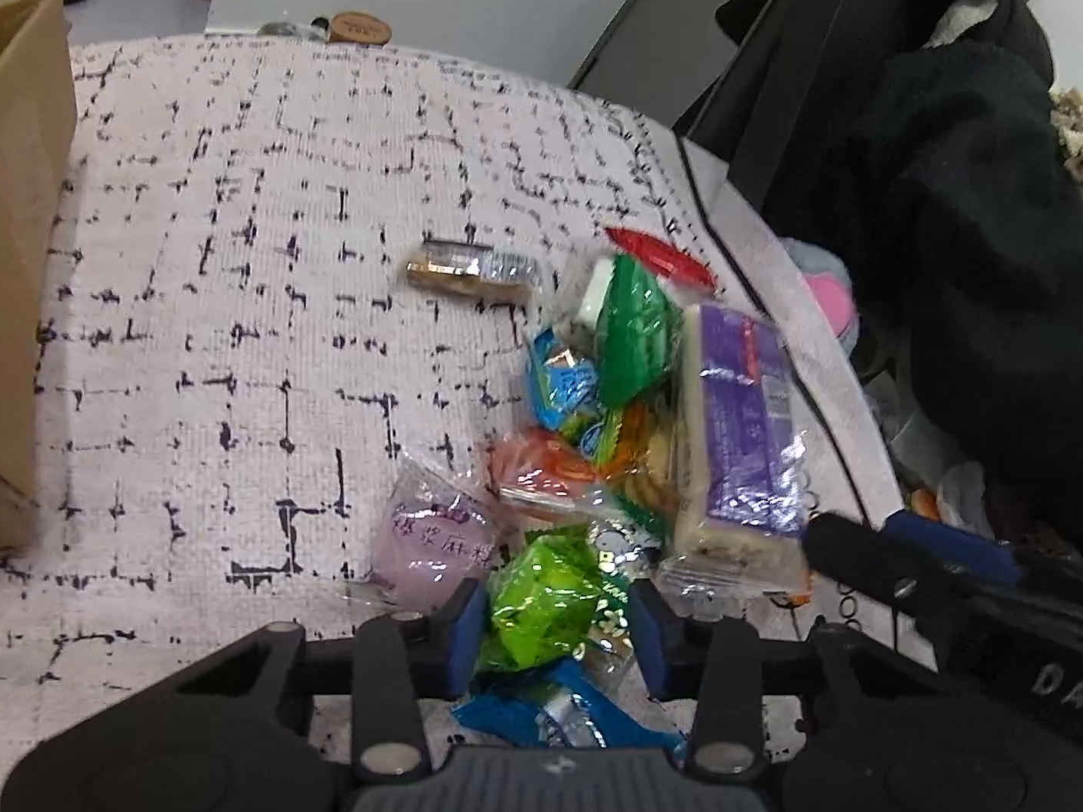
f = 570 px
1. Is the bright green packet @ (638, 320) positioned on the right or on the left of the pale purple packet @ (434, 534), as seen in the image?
right
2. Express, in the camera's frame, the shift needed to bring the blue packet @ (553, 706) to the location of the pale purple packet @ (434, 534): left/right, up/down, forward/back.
3.7 cm left, 4.2 cm up and 3.2 cm forward
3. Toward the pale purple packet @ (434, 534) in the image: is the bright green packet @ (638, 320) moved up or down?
down
